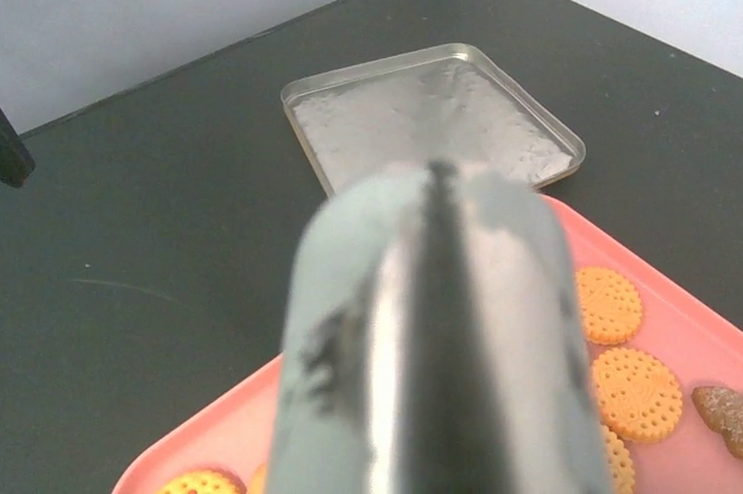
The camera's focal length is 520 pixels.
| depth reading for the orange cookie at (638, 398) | 25.8 centimetres |
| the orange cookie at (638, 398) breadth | 4.4 centimetres |
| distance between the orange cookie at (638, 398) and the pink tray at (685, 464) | 3.5 centimetres |
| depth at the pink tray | 24.6 centimetres |
